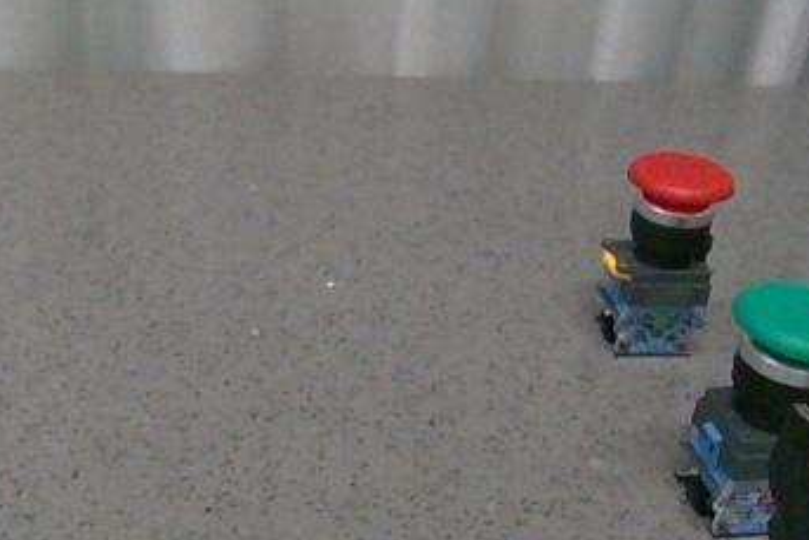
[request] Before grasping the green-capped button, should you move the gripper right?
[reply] yep
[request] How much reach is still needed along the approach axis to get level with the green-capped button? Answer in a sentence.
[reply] To be level with the green-capped button, the gripper must still advance 15.1 centimetres.
